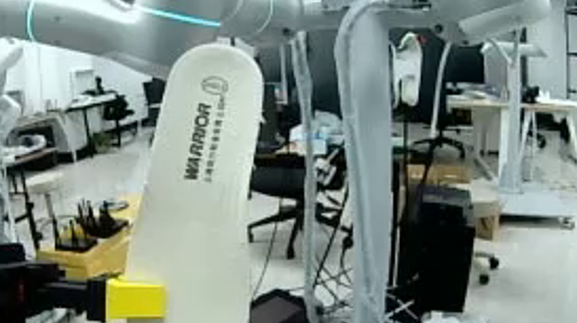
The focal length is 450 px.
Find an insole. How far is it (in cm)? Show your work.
Pixel: (189, 239)
Endpoints: (139, 223), (244, 229)
Apparent size = √((244 - 139)² + (229 - 223)²) = 105 px
Actual size ≈ 6.9 cm
Depth = focal length · actual size / apparent size = 450 · 6.9 / 105 = 29.6 cm
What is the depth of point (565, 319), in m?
1.58
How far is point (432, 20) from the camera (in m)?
0.72
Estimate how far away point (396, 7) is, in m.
0.73
